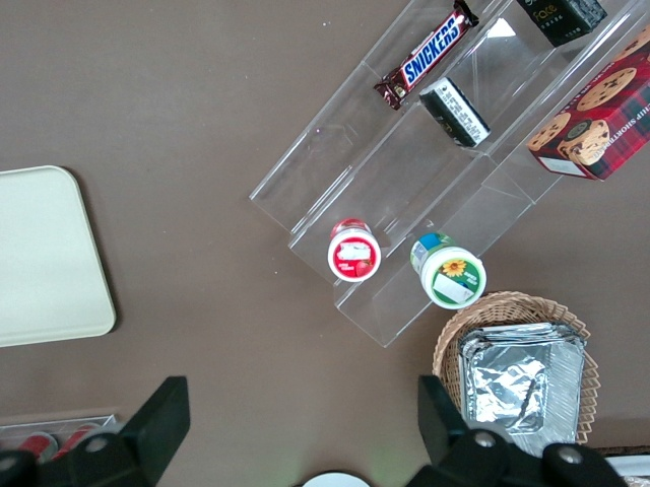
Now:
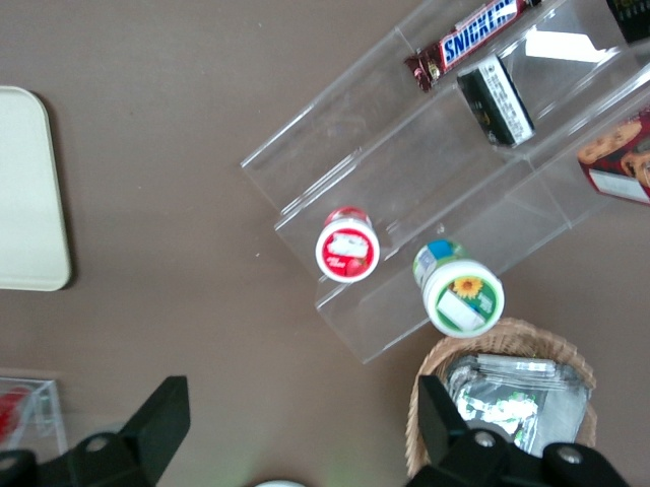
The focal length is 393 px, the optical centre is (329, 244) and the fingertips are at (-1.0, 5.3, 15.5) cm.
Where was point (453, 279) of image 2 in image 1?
[442, 263]
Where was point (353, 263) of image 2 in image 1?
[361, 264]
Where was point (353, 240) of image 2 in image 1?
[357, 246]
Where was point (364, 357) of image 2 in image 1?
[383, 341]
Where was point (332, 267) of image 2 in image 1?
[344, 271]
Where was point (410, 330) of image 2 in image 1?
[419, 312]
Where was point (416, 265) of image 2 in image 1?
[413, 257]
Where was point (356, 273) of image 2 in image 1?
[365, 272]
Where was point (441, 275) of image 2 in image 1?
[432, 262]
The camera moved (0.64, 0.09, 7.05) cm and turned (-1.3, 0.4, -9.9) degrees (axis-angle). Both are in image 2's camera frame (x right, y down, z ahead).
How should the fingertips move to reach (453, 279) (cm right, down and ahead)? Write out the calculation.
Same point in image 1: (442, 263)
Lens distortion: small
With the camera's turn undone = (442, 263) rotated by (1.3, -0.4, 9.9) degrees = (435, 273)
Shift in x = 435 - 453 = -18 px
Pixels from centre = 435 - 329 = 106 px
Depth = (focal length × move right - pixels from centre × move ahead) / shift = (393 × 0.64 - 106 × 7.05) / (-18) = (251.52 - 747.3) / (-18) = -495.78 / (-18) = 27.5 cm
Right of the camera = (x - centre x) × depth / focal length = (453 - 329) × 27.5 / 393 = 8.7 cm
Down from the camera = (y - centre y) × depth / focal length = (279 - 244) × 27.5 / 393 = 2.4 cm
From the fingertips = (right, down, depth) - fingertips = (8.7, 2.4, 27.5) - (-1.0, 5.3, 15.5) = (9.7, -2.9, 12.0) cm
Is that point where the fingertips would close? no
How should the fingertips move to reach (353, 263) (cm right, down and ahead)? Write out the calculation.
Same point in image 1: (361, 264)
Lens distortion: small
With the camera's turn undone = (361, 264) rotated by (1.3, -0.4, 9.9) degrees = (355, 260)
Shift in y = 260 - 263 = -3 px, too small to triangulate
Depth by eye ≈ 33.8 cm
Right of the camera = (x - centre x) × depth / focal length = (353 - 329) × 33.8 / 393 = 2.1 cm
Down from the camera = (y - centre y) × depth / focal length = (263 - 244) × 33.8 / 393 = 1.6 cm
From the fingertips = (right, down, depth) - fingertips = (2.1, 1.6, 33.8) - (-1.0, 5.3, 15.5) = (3.1, -3.7, 18.3) cm
Is that point where the fingertips would close? no
